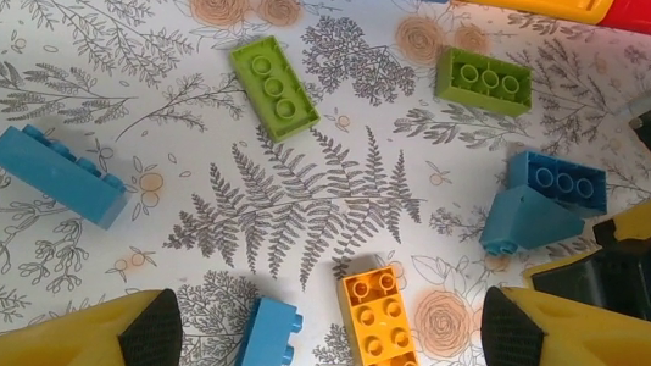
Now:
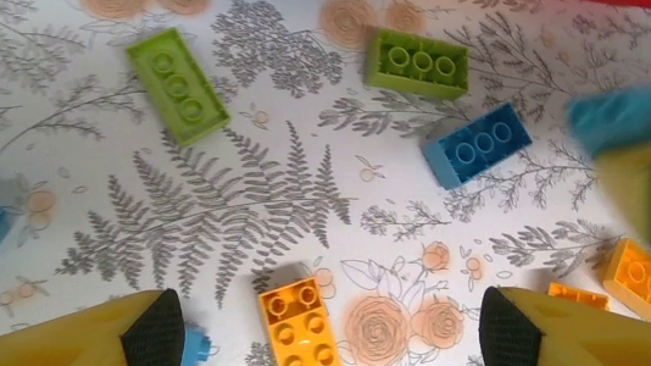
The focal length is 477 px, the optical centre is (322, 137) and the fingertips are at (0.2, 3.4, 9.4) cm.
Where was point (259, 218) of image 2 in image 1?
[339, 212]
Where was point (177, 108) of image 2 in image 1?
[272, 107]
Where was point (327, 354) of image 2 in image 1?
[402, 337]
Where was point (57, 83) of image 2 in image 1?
[168, 79]
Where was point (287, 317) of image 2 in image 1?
[367, 301]
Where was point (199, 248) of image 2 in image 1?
[286, 234]
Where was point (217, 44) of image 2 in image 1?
[306, 53]
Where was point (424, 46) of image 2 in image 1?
[492, 66]
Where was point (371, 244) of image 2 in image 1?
[438, 243]
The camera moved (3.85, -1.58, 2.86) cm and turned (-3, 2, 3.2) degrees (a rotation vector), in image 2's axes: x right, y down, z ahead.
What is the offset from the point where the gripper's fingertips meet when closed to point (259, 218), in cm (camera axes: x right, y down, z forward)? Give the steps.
In image 1: (339, 212)
Lens distortion: small
Corrected for the turn = (339, 212) rotated by (3, -2, -3.2) degrees = (326, 186)
Shift in x = 326 - 259 = 67 px
Pixels from centre = 326 - 322 = 4 px
Depth = (focal length × move right - pixels from centre × move ahead) / shift = (477 × 3.85 - 4 × 2.86) / 67 = (1836.45 - 11.44) / 67 = 1825.01 / 67 = 27.2 cm
Right of the camera = (x - centre x) × depth / focal length = (259 - 322) × 27.2 / 477 = -3.6 cm
Down from the camera = (y - centre y) × depth / focal length = (218 - 137) × 27.2 / 477 = 4.6 cm
Offset = (right, down, depth) - fingertips = (-3.6, 4.6, 27.2) - (0.2, 3.4, 9.4) = (-3.8, 1.2, 17.8) cm
Would closing now pinch that exact spot? no
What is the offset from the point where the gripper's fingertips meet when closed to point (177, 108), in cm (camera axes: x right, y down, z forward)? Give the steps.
In image 1: (272, 107)
Lens distortion: small
Corrected for the turn = (272, 107) rotated by (3, -2, -3.2) degrees = (253, 85)
Shift in x = 253 - 177 = 76 px
Pixels from centre = 253 - 322 = -69 px
Depth = (focal length × move right - pixels from centre × move ahead) / shift = (477 × 3.85 - (-69) × 2.86) / 76 = (1836.45 - (-197.34)) / 76 = 2033.79 / 76 = 26.8 cm
Right of the camera = (x - centre x) × depth / focal length = (177 - 322) × 26.8 / 477 = -8.1 cm
Down from the camera = (y - centre y) × depth / focal length = (108 - 137) × 26.8 / 477 = -1.6 cm
Offset = (right, down, depth) - fingertips = (-8.1, -1.6, 26.8) - (0.2, 3.4, 9.4) = (-8.3, -5.0, 17.4) cm
Would closing now pinch that exact spot? no
